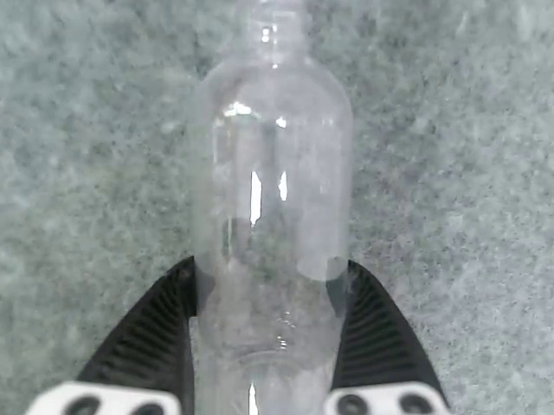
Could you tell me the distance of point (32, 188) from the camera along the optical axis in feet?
0.396

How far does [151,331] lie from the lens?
9.5 centimetres

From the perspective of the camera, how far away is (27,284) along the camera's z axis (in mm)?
126

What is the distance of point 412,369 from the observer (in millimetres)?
86

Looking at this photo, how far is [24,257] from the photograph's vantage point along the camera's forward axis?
124 mm

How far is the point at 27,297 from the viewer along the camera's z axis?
12.7 cm

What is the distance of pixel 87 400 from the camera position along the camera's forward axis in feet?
0.244

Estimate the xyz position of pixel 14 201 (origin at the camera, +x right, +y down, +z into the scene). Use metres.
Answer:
(-0.083, -0.002, 0.120)

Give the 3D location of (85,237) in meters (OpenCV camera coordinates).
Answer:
(-0.065, 0.009, 0.128)

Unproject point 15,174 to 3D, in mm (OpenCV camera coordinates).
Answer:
(-82, -10, 119)

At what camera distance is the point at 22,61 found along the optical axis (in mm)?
114

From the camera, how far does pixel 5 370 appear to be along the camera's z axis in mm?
131
